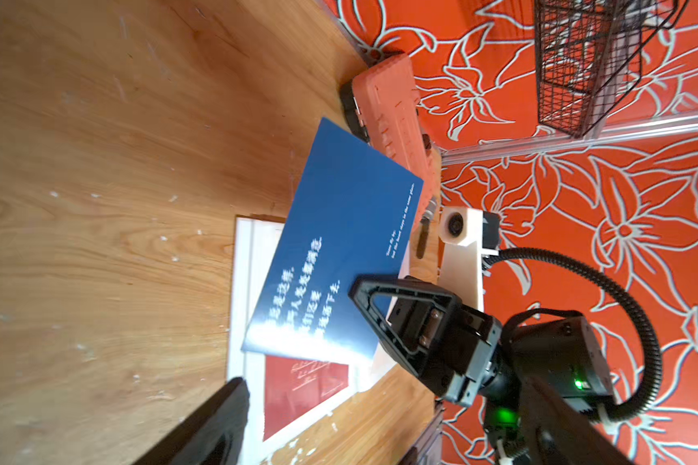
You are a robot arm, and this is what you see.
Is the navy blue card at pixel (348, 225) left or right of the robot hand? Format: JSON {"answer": "left"}
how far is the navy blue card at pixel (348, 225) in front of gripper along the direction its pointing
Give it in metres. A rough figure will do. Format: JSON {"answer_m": 0.12}
